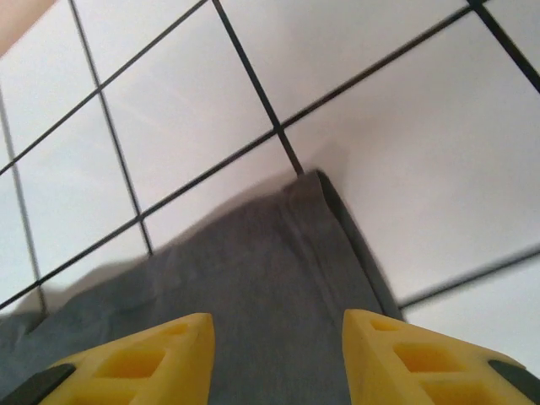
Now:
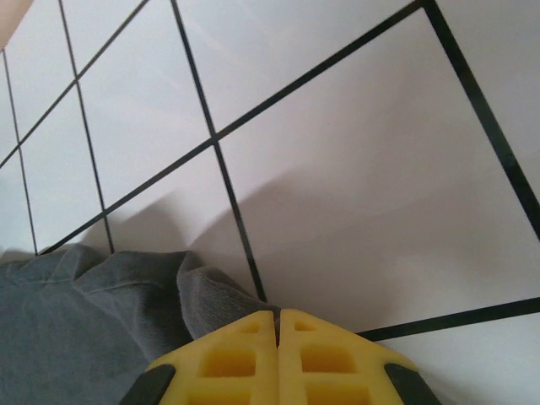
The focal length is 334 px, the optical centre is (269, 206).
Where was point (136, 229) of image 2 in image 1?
[70, 295]
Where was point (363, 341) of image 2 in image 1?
on the gripper
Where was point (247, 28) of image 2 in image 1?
[163, 135]
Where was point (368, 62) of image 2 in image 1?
[246, 166]
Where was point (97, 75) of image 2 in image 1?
[34, 160]
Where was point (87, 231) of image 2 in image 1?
[20, 300]
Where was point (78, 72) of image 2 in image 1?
[15, 156]
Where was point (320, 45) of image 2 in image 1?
[215, 152]
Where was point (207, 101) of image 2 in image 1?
[133, 188]
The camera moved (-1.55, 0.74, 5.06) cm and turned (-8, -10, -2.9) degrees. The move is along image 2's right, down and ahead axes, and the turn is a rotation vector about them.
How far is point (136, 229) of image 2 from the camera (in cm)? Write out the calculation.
Same point in image 1: (70, 295)
Lens distortion: small
Without the rotation = (70, 295) rotated by (8, 10, 2.9) degrees = (143, 234)
Shift in x = 143 - 136 = 7 px, too small to triangulate
Estimated depth ≈ 19.1 cm
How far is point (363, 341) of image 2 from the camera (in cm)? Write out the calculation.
Same point in image 1: it moves with the camera, so can't triangulate
Estimated depth ≈ 7.1 cm
